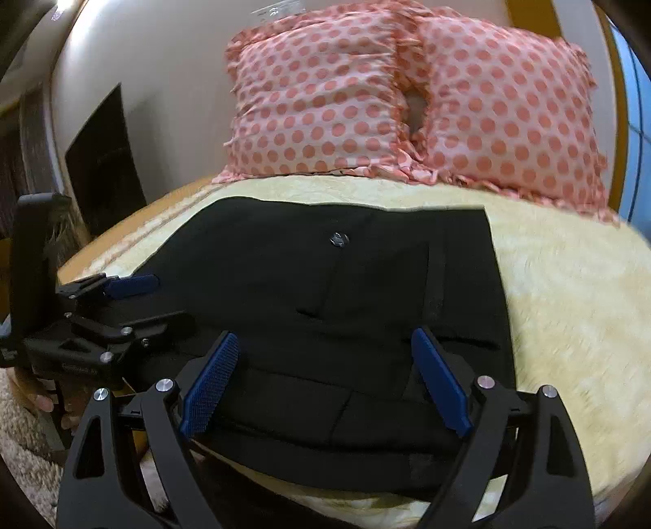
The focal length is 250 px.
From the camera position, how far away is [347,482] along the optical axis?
0.070 m

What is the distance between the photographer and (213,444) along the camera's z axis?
0.087 meters

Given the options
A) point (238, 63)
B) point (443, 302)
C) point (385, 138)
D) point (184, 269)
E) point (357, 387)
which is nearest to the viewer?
point (357, 387)

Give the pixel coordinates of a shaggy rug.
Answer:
[20,440]

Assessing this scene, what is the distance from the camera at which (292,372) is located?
120 mm

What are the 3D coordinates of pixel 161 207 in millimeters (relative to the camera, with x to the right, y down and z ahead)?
(-423, -153, 540)

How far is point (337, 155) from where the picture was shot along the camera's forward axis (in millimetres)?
470

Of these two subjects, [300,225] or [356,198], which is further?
[356,198]

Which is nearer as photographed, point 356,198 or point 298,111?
point 356,198

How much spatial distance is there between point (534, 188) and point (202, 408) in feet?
1.682

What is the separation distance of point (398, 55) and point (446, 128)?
0.673ft

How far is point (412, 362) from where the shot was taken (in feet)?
0.380

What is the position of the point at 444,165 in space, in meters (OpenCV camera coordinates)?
(0.219, -0.184, 0.399)

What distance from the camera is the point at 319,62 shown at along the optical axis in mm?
413

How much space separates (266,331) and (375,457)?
97 millimetres

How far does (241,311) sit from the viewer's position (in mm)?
164

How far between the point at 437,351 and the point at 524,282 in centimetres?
16.6

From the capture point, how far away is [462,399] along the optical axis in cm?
6.3
